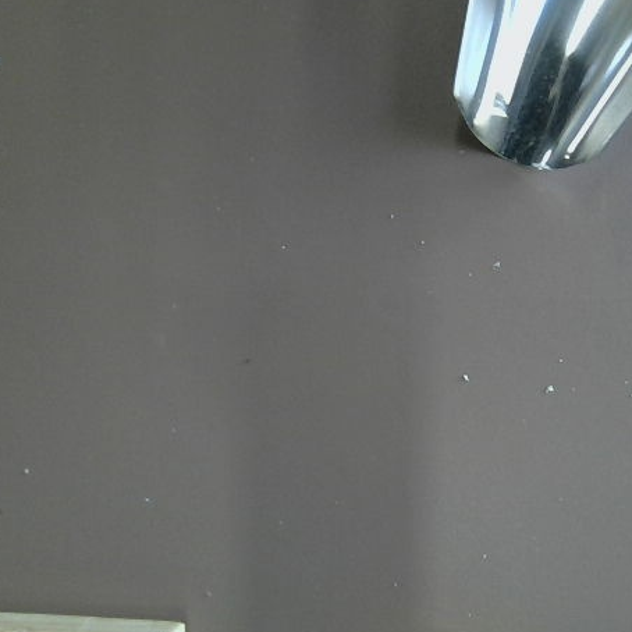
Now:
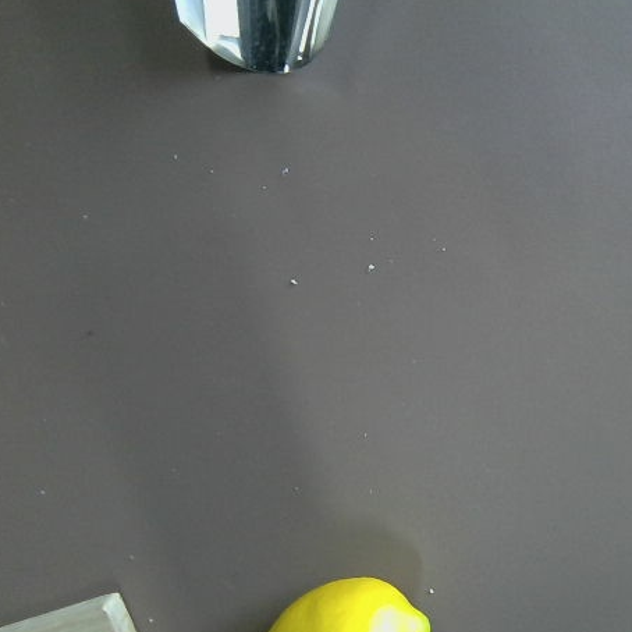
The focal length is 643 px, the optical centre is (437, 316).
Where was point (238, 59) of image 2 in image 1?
[491, 140]
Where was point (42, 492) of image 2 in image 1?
[146, 499]
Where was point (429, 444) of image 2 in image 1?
[547, 589]
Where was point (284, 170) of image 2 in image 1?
[496, 264]
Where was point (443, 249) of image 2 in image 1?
out of view
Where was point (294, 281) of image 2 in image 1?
[466, 377]
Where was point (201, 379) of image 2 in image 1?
[339, 443]
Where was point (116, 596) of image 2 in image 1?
[181, 628]
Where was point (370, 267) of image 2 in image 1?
[549, 389]
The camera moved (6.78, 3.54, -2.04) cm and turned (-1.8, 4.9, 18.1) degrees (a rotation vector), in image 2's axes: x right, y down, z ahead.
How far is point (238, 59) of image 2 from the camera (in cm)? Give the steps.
Same point in image 1: (491, 140)
Lens distortion: small
With the camera's turn undone = (491, 140) rotated by (1.8, -4.9, -18.1) degrees = (376, 119)
Disparity in x = 376 - 238 = 138 px
Pixels from centre = 376 - 437 = -61 px
Depth = (focal length · move right - pixels from centre · move ahead) / disparity = (643 · 6.78 - (-61) · (-2.04)) / 138 = (4359.54 - 124.44) / 138 = 4235.1 / 138 = 30.7 cm
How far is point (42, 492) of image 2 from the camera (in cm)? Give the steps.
Same point in image 1: (146, 499)
Lens distortion: small
With the camera's turn undone = (146, 499) rotated by (1.8, -4.9, -18.1) degrees = (153, 576)
Disparity in x = 153 - 42 = 111 px
Pixels from centre = 153 - 437 = -284 px
Depth = (focal length · move right - pixels from centre · move ahead) / disparity = (643 · 6.78 - (-284) · (-2.04)) / 111 = (4359.54 - 579.36) / 111 = 3780.18 / 111 = 34.1 cm
